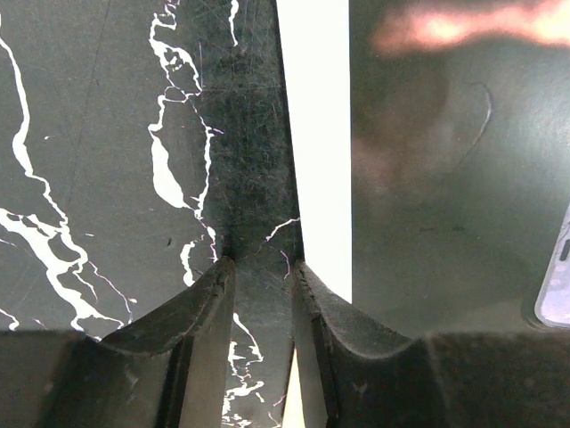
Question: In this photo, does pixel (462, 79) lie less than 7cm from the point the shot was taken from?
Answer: no

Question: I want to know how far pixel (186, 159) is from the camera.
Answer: From the viewpoint of this photo, pixel (186, 159) is 11.9cm away.

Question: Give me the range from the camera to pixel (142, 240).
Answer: The picture puts pixel (142, 240) at a depth of 13.9cm.

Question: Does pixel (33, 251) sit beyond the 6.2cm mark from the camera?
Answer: yes

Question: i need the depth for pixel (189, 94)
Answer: From the viewpoint of this photo, pixel (189, 94) is 10.6cm away.

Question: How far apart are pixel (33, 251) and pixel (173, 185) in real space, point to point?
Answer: The actual distance between pixel (33, 251) and pixel (173, 185) is close to 6.5cm.

